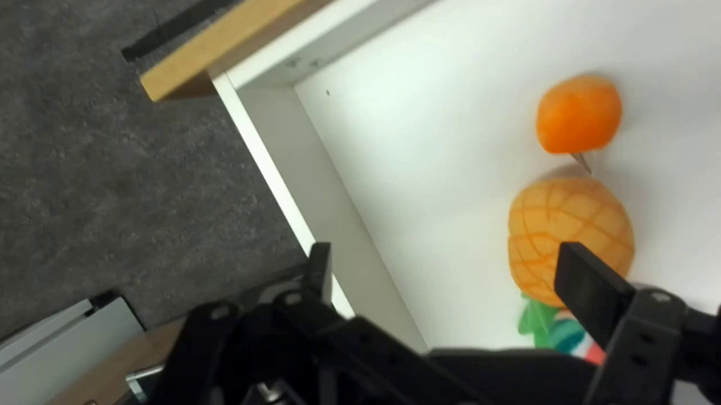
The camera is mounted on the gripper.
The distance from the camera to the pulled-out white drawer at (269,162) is 29.9 cm.
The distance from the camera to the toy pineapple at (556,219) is 28.3 cm.
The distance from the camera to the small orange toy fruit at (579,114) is 27.3 cm.
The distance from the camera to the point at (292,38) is 27.0 cm.
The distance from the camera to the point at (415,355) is 8.7 cm.
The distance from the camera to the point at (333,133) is 37.5 cm.
